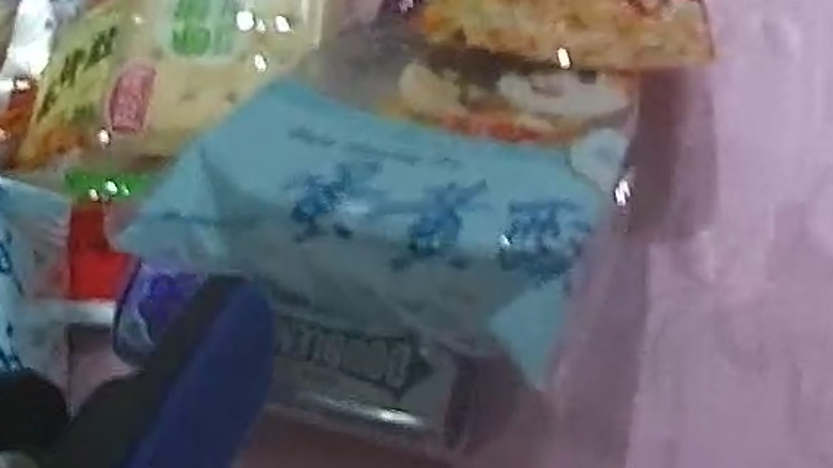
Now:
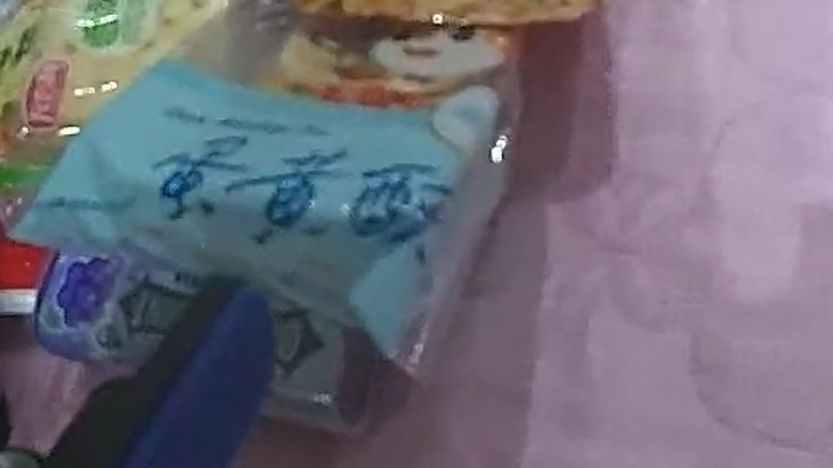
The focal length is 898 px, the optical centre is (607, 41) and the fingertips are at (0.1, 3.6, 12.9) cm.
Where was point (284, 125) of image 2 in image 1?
[417, 154]
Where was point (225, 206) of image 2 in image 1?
[363, 232]
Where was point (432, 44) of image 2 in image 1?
[556, 83]
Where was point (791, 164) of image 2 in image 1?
out of view
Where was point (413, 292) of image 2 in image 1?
[558, 326]
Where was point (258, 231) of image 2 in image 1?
[396, 258]
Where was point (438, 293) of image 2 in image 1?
[574, 329]
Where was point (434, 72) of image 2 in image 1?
[562, 111]
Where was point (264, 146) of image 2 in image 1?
[399, 174]
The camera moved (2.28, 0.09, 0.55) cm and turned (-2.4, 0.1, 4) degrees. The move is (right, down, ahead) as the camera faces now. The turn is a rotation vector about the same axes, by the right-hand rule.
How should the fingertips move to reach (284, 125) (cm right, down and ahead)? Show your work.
Match in image 1: (417, 154)
Lens distortion: too large to triangulate
Depth: about 14.4 cm
Right of the camera: about -5.4 cm
Down from the camera: about 1.4 cm
From the fingertips = (right, down, depth) - fingertips = (-5.4, 1.4, 14.4) - (0.1, 3.6, 12.9) = (-5.5, -2.2, 1.5) cm
Is that point where the fingertips would close? no
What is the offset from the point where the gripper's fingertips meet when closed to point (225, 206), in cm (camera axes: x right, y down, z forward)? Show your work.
Match in image 1: (363, 232)
Lens distortion: too large to triangulate
Depth: about 12.9 cm
Right of the camera: about -5.9 cm
Down from the camera: about 2.6 cm
From the fingertips = (right, down, depth) - fingertips = (-5.9, 2.6, 12.9) - (0.1, 3.6, 12.9) = (-6.0, -1.0, 0.0) cm
Is that point where the fingertips would close? no
